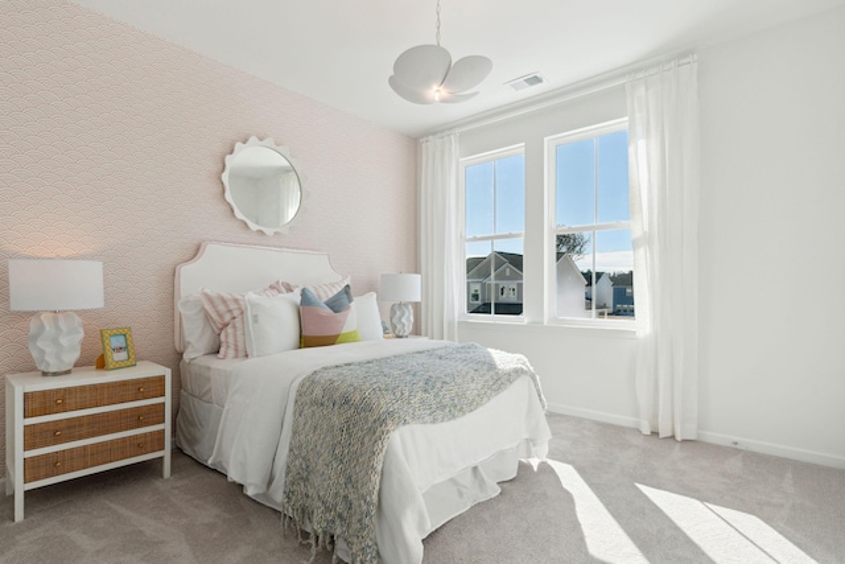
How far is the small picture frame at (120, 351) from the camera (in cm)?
262.5
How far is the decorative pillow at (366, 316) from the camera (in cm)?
349.4
